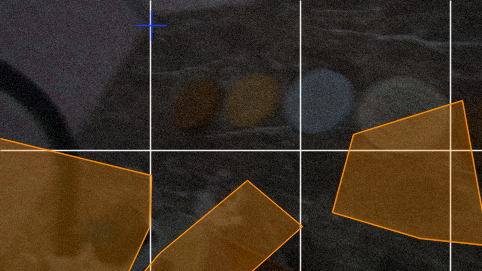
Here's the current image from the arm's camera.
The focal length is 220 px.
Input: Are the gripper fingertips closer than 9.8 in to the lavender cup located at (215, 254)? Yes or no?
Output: yes
